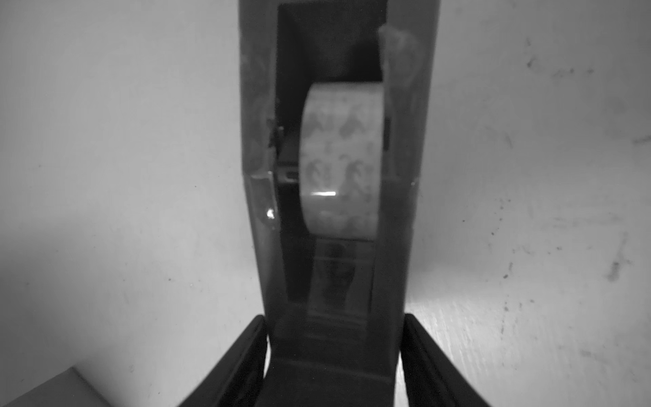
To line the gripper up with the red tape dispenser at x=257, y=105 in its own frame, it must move 3.2 inches up.
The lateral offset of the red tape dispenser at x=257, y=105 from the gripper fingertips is 0.8 inches to the left.
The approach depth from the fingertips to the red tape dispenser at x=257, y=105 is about 0.4 inches.
